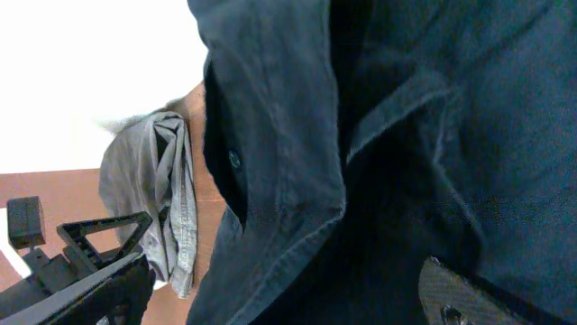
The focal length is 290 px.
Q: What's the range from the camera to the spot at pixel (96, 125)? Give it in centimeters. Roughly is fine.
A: 47 centimeters.
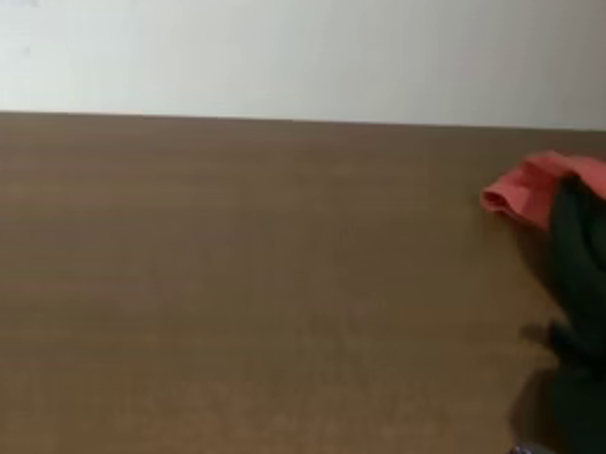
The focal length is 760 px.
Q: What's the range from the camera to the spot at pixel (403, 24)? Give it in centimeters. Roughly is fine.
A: 62 centimeters.
